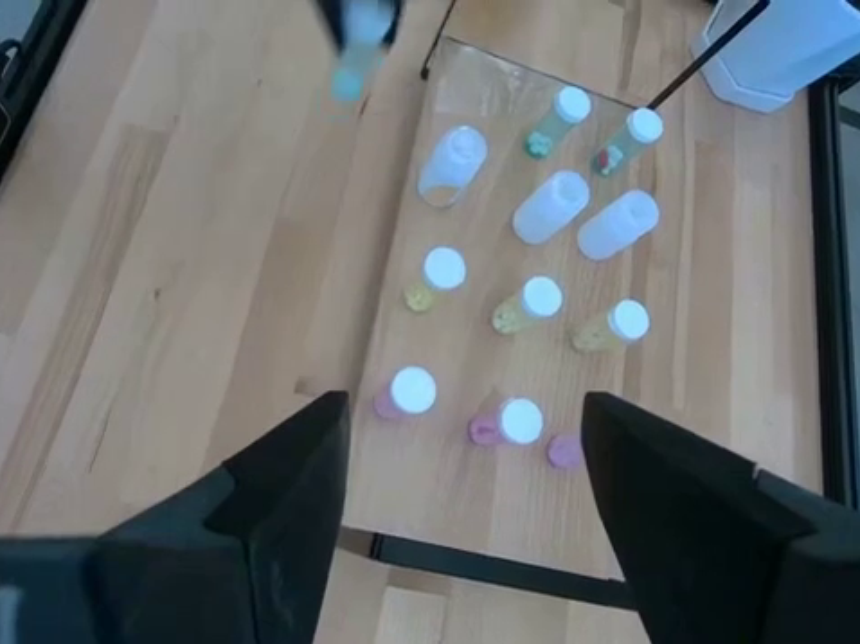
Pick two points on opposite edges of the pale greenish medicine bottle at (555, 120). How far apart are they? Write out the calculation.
Physical size ≈ 6.3 cm
Opposite edges: (526, 150), (583, 93)
Apparent size = sqrt((583 - 526)^2 + (150 - 93)^2) = 81 px
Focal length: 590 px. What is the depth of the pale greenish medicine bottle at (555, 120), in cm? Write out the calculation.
Distance = focal length * physical size / apparent size = 590 * 6.3 / 81 = 45.9 cm
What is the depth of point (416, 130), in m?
0.511
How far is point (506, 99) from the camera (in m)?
0.492
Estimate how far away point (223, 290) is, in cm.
43.0
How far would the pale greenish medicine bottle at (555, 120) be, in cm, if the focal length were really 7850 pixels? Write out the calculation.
Distance = focal length * physical size / apparent size = 7850 * 6.3 / 81 = 610.6 cm
